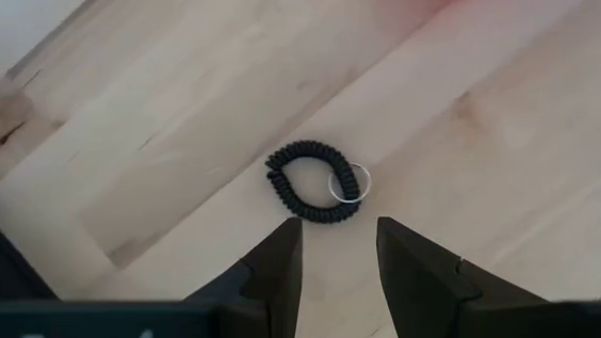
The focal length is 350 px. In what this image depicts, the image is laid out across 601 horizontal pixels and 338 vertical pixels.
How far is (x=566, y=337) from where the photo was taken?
3.6cm

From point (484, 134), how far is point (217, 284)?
0.199m

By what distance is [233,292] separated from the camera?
62 millimetres

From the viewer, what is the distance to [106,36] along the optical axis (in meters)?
0.206

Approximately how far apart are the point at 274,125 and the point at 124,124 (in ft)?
0.297

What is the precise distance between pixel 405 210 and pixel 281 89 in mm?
107

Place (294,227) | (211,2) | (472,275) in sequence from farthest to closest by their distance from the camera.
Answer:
(211,2) > (294,227) > (472,275)

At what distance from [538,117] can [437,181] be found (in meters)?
0.075

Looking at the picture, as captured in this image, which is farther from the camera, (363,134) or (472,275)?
(363,134)

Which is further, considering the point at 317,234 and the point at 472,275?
the point at 317,234

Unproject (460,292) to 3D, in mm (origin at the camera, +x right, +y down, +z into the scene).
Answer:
(28, 22, 60)

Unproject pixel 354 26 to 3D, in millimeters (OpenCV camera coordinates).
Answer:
(32, -85, 206)

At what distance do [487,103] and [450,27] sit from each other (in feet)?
0.171

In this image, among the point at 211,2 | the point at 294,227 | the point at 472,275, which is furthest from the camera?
the point at 211,2

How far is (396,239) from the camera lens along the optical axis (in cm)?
8.5

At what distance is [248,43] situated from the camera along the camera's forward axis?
0.678 ft

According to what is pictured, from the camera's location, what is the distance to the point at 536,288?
0.710 ft

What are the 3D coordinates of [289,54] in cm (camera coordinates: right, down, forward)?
(-0.7, -6.8, 20.7)

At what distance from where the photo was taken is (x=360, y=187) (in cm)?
21.2

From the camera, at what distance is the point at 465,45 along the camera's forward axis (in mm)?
207

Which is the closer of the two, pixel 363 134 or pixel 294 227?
pixel 294 227

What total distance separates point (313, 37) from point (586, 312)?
0.197m

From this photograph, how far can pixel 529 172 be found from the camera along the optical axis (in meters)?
0.212
